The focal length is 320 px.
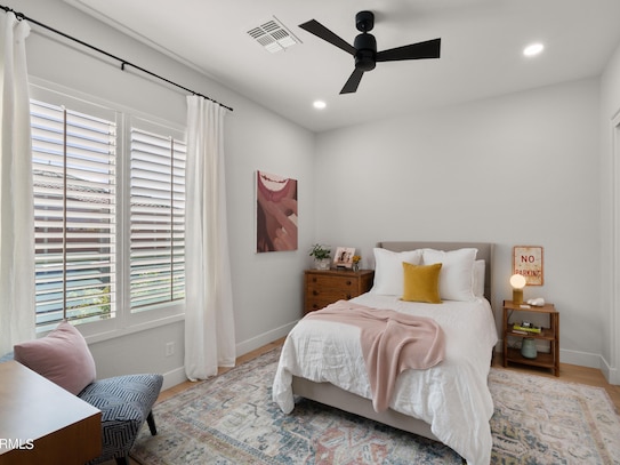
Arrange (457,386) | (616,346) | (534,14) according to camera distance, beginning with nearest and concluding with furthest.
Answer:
(457,386)
(534,14)
(616,346)

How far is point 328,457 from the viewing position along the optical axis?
188cm

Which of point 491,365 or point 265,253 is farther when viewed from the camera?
point 265,253

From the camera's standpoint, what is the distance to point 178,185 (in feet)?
9.63

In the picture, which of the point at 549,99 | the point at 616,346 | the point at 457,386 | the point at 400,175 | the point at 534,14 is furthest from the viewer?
the point at 400,175

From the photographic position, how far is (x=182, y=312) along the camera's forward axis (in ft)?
9.72

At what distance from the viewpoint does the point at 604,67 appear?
286 centimetres

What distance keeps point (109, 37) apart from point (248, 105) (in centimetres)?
145

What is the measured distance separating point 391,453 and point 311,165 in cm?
367

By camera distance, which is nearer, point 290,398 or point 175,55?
point 290,398

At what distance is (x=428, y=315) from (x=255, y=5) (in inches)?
102

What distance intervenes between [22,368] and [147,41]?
8.01 feet

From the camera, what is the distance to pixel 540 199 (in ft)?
10.8

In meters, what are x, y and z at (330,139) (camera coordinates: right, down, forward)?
(0.31, -1.34, 4.68)

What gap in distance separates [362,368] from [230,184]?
90.1 inches

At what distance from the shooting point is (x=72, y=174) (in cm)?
225

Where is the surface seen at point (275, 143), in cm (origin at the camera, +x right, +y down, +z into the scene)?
(-42, -111, 408)

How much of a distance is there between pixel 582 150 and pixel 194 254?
3.85 m

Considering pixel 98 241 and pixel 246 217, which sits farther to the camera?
pixel 246 217

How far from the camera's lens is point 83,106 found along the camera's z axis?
2.32 meters

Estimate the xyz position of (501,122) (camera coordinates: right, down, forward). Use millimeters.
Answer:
(2109, -1201, 3482)

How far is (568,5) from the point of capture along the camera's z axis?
2116 millimetres

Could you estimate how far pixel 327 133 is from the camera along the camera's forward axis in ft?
15.5
